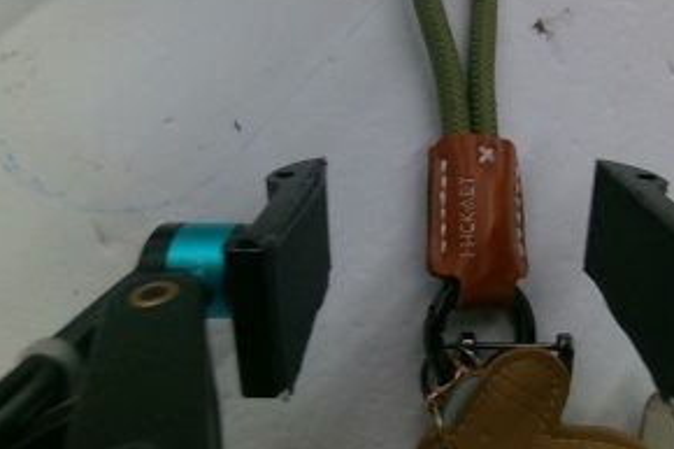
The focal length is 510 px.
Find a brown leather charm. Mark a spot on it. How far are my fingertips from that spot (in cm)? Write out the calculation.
Where the fingertips would meet: at (454, 205), depth ≈ 11.4 cm
Brown leather charm: at (477, 257), depth ≈ 11.1 cm
Forward = object depth − fingertip depth = 11.1 − 11.4 = -0.3 cm
Right of the fingertips ≈ 0.5 cm
Down from the fingertips ≈ 1.1 cm
Distance = √(forward² + right² + down²) = √((-0.3)² + 0.5² + 1.1²) = 1.2 cm
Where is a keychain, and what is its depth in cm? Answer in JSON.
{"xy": [498, 396], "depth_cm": 10.3}
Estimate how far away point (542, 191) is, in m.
0.130
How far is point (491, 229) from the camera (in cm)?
11.3
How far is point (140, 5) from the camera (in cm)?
13.3
